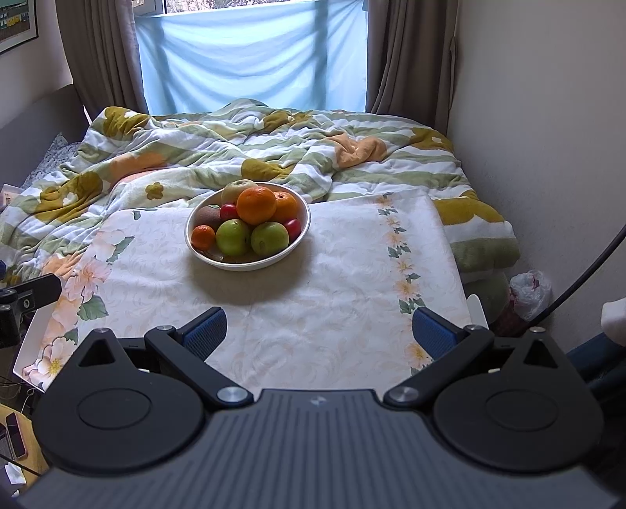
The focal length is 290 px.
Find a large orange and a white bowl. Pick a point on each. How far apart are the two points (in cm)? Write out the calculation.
Large orange: pixel (257, 202), depth ≈ 39.7 cm
White bowl: pixel (214, 257), depth ≈ 41.0 cm
Difference across the image ≈ 10.3 cm
Depth difference = 41.0 - 39.7 = 1.3 cm
Total distance = sqrt(difference across the image^2 + depth difference^2) = sqrt(10.3^2 + 1.3^2) = 10.4 cm
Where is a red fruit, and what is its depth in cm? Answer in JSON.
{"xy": [229, 209], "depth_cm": 42.1}
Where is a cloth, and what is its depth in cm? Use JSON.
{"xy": [105, 39], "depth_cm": 95.0}
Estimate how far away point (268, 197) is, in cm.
40.3
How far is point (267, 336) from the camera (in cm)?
33.9
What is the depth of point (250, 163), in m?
0.878
